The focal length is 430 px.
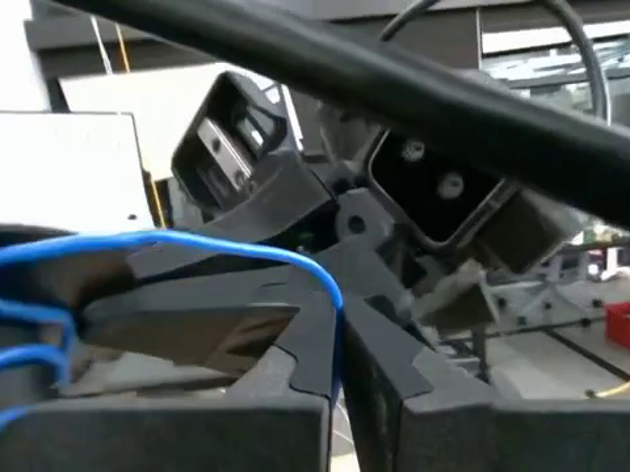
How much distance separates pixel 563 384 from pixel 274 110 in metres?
2.609

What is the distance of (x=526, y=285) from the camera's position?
334.3 cm

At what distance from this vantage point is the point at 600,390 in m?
2.186

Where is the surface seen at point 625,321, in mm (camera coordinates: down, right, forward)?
(506, 1821, 2548)

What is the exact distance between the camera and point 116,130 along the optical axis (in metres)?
2.768

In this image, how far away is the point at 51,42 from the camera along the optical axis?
2.799 meters

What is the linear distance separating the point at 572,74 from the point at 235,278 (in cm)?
416.1

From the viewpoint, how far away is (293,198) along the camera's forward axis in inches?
5.61

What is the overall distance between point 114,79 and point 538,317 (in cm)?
346.3

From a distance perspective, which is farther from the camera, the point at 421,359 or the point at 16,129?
the point at 16,129

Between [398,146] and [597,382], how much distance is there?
2664mm

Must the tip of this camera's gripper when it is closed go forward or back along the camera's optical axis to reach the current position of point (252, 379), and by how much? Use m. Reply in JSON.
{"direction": "back", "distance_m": 0.046}

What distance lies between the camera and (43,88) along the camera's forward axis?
285.8cm

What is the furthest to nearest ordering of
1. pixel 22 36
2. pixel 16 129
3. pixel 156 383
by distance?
1. pixel 22 36
2. pixel 16 129
3. pixel 156 383

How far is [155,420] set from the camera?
0.110 ft

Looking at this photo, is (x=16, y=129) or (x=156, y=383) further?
(x=16, y=129)

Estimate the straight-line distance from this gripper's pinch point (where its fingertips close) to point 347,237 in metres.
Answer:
0.040

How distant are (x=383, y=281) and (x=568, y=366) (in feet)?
9.174

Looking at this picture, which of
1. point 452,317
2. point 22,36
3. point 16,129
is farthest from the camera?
point 22,36

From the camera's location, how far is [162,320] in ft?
0.363

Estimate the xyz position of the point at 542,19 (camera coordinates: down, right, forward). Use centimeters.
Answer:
(-166.8, 174.2, 330.5)

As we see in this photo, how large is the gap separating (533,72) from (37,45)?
368.2 cm

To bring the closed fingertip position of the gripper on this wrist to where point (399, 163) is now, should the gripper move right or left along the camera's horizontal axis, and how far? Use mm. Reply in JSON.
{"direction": "right", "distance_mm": 25}

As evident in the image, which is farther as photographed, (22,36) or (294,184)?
(22,36)

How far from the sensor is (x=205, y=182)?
20.3 centimetres

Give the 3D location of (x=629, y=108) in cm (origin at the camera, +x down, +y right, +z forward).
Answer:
(-105.4, 258.1, 357.3)

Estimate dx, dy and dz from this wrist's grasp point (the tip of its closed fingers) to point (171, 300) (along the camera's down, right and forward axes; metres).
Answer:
(-0.002, -0.043, -0.003)
